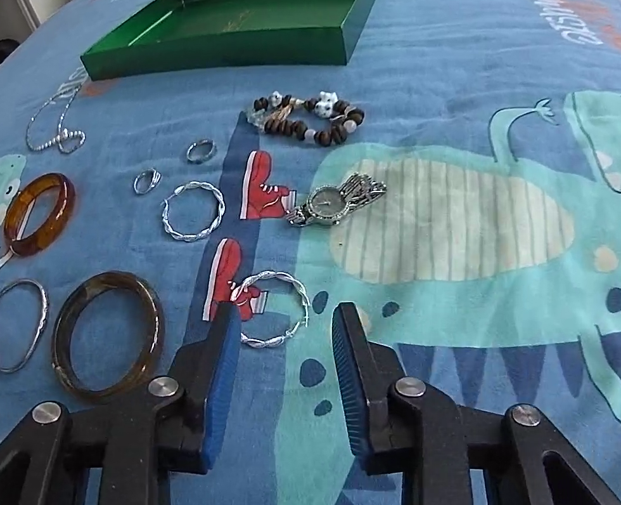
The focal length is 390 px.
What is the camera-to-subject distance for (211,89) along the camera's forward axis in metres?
0.292

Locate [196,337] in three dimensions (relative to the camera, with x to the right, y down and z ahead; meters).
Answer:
(-0.054, 0.042, 0.180)

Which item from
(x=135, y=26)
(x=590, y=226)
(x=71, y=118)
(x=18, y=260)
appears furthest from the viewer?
(x=135, y=26)

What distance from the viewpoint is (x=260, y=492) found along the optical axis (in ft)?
0.453

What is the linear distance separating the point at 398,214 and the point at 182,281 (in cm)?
11.8

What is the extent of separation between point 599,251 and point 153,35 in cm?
50.6

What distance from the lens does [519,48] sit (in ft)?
0.871

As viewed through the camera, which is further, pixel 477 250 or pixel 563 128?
pixel 563 128

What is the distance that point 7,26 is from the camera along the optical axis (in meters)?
1.101

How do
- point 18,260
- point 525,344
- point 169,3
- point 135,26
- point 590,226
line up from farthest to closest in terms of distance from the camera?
point 169,3, point 135,26, point 18,260, point 590,226, point 525,344

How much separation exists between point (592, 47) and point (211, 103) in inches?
13.73

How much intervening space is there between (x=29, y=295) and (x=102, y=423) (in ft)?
0.673

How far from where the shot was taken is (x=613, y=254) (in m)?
0.159

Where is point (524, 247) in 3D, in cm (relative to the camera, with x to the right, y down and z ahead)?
(10.6, 0.0, 17.3)

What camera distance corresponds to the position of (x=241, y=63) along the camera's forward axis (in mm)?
304

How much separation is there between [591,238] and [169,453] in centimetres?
20.6

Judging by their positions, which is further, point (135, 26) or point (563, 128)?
point (135, 26)

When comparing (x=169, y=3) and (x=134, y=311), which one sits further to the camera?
(x=169, y=3)

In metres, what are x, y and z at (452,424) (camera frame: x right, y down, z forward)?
(0.028, 0.035, 0.069)

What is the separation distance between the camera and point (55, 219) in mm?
241

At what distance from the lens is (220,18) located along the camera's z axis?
1.282 feet

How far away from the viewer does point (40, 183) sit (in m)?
0.272

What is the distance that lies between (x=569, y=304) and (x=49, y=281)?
0.300 metres
